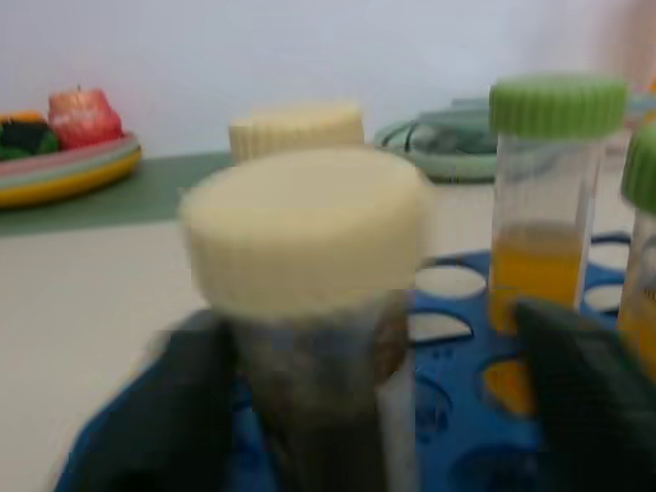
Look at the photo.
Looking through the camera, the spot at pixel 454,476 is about 103 millimetres away.
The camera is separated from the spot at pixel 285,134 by 115 millimetres.
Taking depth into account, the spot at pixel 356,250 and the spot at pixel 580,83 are 91 millimetres apart.
